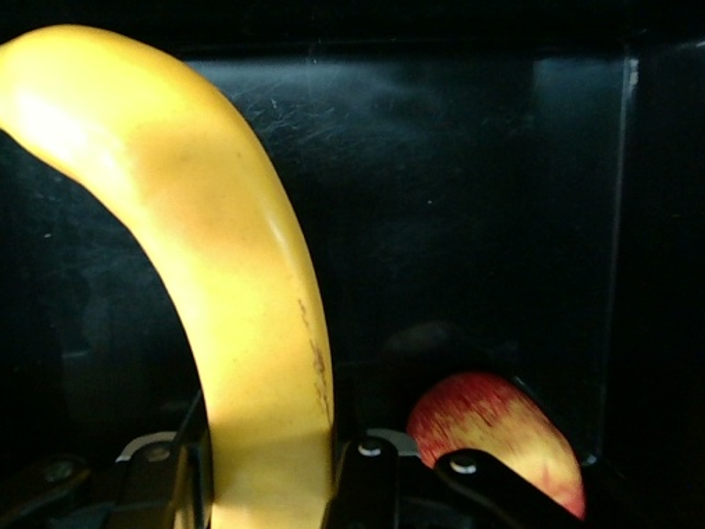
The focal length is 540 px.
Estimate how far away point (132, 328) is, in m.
0.243
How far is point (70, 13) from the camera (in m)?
0.160
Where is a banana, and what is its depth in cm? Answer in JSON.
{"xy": [206, 268], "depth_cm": 12.1}
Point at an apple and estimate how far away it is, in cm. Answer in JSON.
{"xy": [497, 429], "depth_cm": 21.4}
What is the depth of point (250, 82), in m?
0.229
